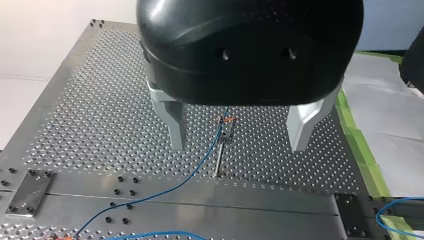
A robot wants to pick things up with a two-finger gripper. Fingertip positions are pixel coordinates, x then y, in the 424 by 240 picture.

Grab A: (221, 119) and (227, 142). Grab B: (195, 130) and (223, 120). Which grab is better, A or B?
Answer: A

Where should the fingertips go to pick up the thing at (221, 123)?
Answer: [[211, 135], [239, 126]]

